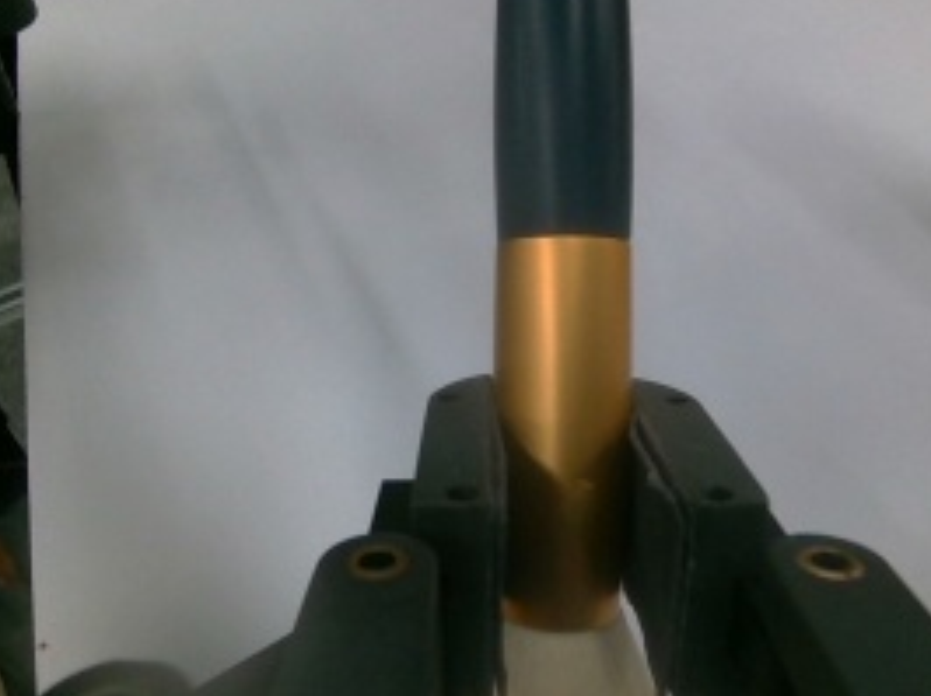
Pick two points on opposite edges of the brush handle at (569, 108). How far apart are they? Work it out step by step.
Physical size ≈ 1.3 cm
Edge pixels: (495, 108), (628, 108)
Size in the image = 628 − 495 = 133 px
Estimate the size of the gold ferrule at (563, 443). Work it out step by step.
Physical size ≈ 4.1 cm
Edge pixels: (563, 236), (563, 627)
Size in the image = 627 − 236 = 391 px
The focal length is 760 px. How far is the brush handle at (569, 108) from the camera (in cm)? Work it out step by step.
Distance from the camera = focal length × physical size / size in the image = 760 × 1.3 / 133 = 7.4 cm
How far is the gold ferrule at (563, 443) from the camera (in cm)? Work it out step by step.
Distance from the camera = focal length × physical size / size in the image = 760 × 4.1 / 391 = 8.0 cm
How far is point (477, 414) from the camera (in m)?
0.081
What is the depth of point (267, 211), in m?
0.292
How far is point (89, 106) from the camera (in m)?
0.354
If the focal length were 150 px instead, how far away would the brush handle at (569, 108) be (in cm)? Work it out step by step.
Distance from the camera = focal length × physical size / size in the image = 150 × 1.3 / 133 = 1.5 cm
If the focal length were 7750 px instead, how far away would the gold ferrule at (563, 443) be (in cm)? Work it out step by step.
Distance from the camera = focal length × physical size / size in the image = 7750 × 4.1 / 391 = 81.3 cm
